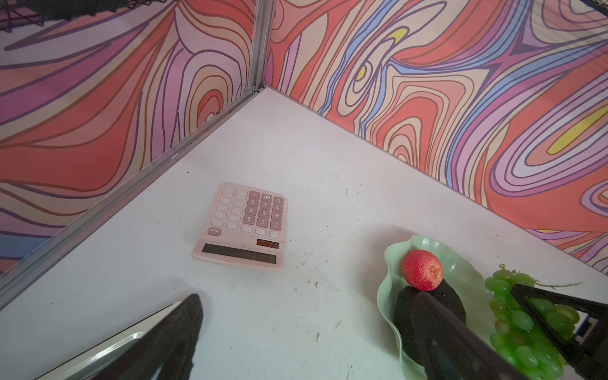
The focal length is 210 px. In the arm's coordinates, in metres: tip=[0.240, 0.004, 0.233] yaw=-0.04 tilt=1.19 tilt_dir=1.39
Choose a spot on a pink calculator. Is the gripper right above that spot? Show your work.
Pink calculator: at (241, 238)
Going straight down, the gripper lands at: (241, 354)
Offset right in the picture ≈ -0.026 m
Offset up in the picture ≈ 0.126 m
Picture right, in the arm's axes = (cos(yaw), sin(yaw)) = (cos(-0.04), sin(-0.04)) = (0.999, -0.040)
Picture up, in the arm's axes = (-sin(yaw), cos(yaw)) = (0.040, 0.999)
Move = offset right × picture right + offset up × picture up = -0.026 × (0.999, -0.040) + 0.126 × (0.040, 0.999) = (-0.021, 0.127) m
New position = tip + move = (0.240, 0.004) + (-0.021, 0.127) = (0.219, 0.131) m
Distance to move = √((-0.021)² + 0.127²) = 0.129 m
Lined up (within 0.02 m)? 0.129 ≥ 0.02, so no
